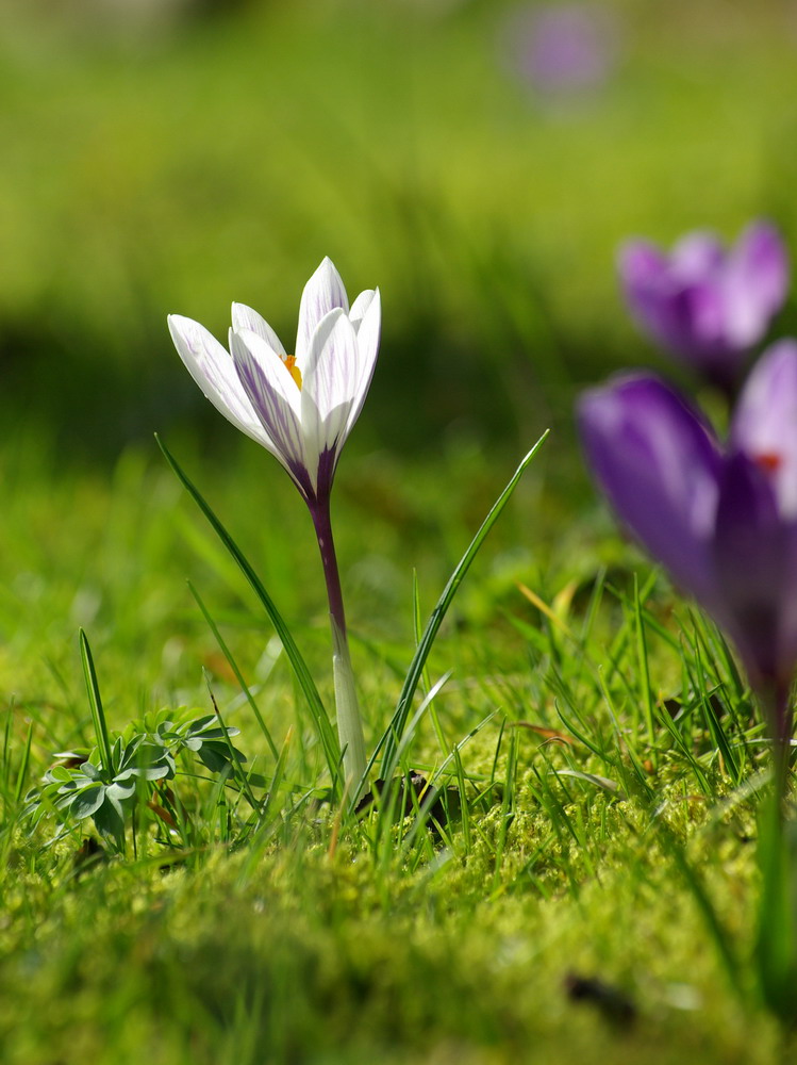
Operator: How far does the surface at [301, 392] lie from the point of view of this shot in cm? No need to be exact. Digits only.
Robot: 32
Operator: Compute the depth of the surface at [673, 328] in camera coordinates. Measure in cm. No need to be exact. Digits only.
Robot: 47
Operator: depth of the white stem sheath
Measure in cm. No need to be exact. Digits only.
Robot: 34
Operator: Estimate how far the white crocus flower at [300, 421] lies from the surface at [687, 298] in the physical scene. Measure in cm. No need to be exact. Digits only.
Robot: 18
